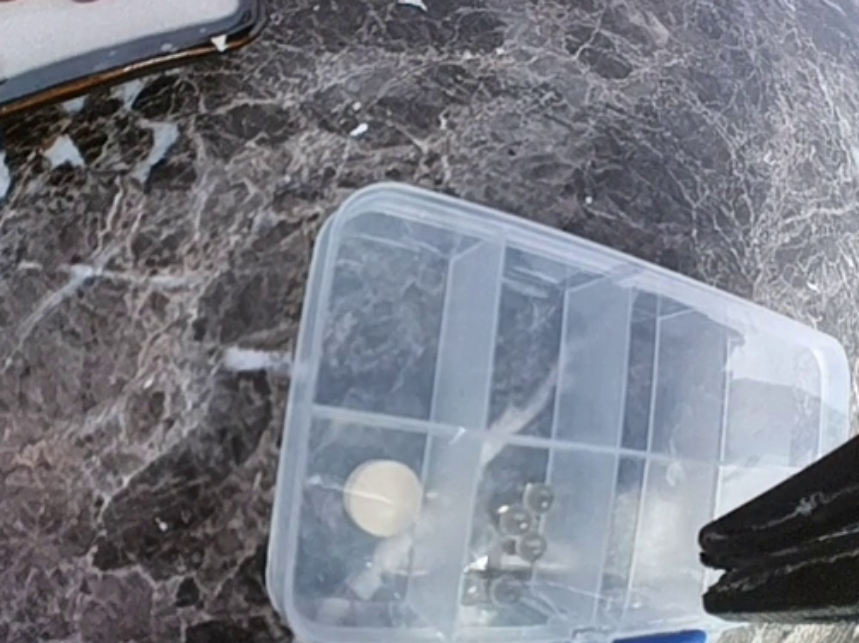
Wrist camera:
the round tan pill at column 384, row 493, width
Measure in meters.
0.013 meters
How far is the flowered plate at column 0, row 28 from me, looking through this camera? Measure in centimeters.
Estimated at 6.5 centimeters.
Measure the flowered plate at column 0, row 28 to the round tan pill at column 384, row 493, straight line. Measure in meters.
It's about 0.100 meters.
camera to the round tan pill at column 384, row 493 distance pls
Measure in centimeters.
I'd estimate 9.6 centimeters.
